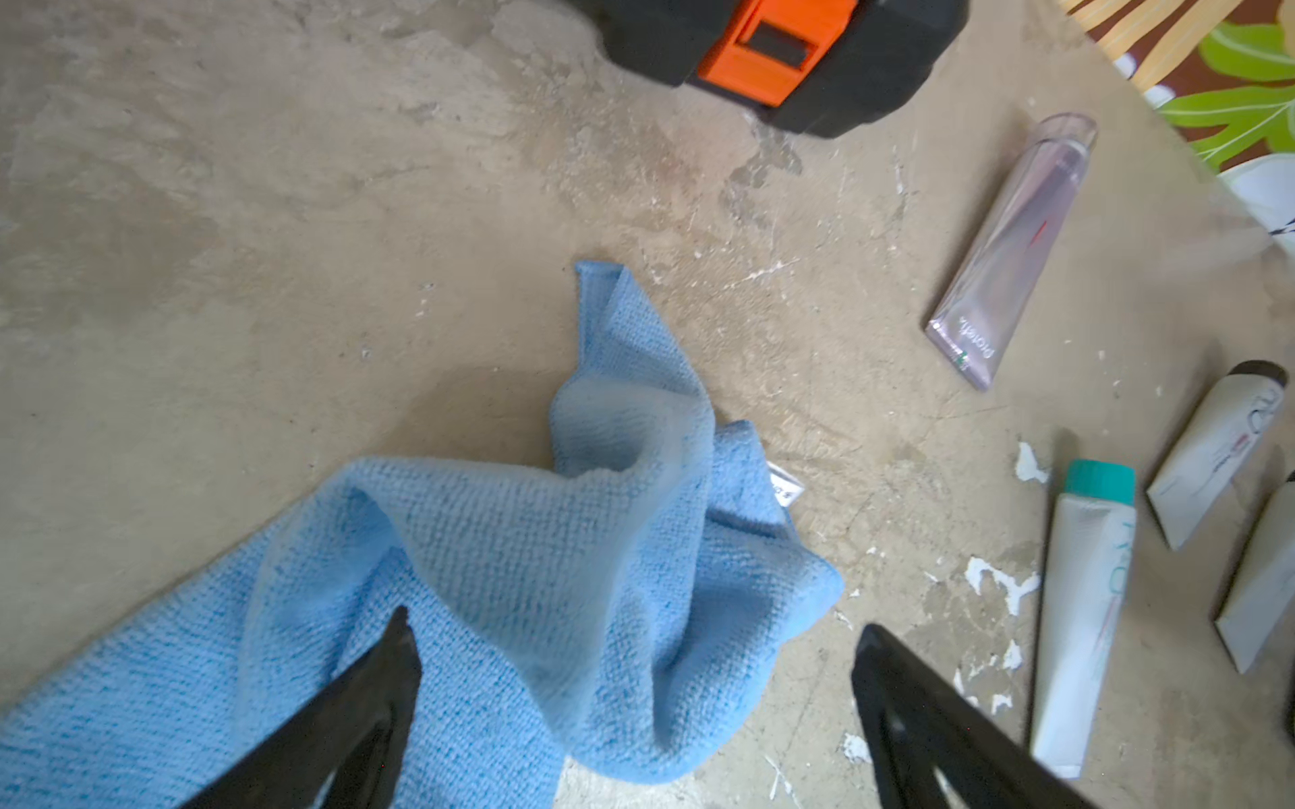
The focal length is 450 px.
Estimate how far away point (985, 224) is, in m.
0.256
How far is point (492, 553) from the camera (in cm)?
9.7
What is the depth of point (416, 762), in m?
0.121
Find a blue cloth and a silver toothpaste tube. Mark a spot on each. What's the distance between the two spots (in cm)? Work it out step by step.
Blue cloth: pixel (609, 588), depth ≈ 10.6 cm
Silver toothpaste tube: pixel (978, 313), depth ≈ 24.3 cm
Difference across the image ≈ 20.6 cm
Depth difference = 24.3 - 10.6 = 13.7 cm
Distance = √(difference across the image² + depth difference²) = √(20.6² + 13.7²) = 24.7 cm
